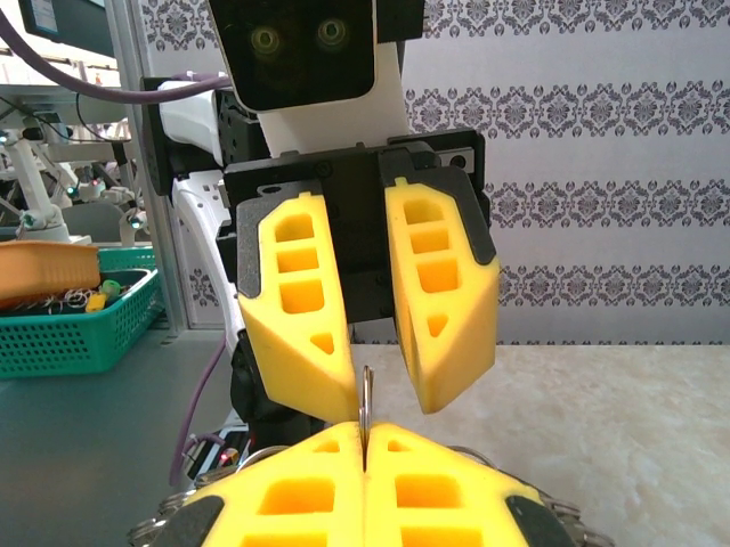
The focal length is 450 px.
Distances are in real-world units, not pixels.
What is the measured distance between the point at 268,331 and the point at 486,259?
2.26 inches

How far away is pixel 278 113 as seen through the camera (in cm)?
15.3

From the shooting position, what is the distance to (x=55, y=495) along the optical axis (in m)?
0.434

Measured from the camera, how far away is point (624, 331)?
742mm

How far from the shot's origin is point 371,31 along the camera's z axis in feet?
0.416

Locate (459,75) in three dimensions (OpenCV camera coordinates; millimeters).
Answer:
(132, -284, 626)

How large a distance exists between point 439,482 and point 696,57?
2.493ft

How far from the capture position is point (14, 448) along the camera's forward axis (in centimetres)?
49.8

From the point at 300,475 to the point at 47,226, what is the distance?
1340mm

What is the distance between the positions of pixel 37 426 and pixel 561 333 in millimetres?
760

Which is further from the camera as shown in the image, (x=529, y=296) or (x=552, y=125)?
(x=529, y=296)

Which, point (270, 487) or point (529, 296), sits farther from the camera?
point (529, 296)

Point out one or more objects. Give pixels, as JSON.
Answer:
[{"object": "keyring", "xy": [366, 393]}]

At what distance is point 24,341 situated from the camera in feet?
1.937

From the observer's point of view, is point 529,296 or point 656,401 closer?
point 656,401

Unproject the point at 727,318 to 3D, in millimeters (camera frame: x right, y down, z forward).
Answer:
(590, 66, 723)

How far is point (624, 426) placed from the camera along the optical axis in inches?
19.83

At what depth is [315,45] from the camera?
12.7 cm
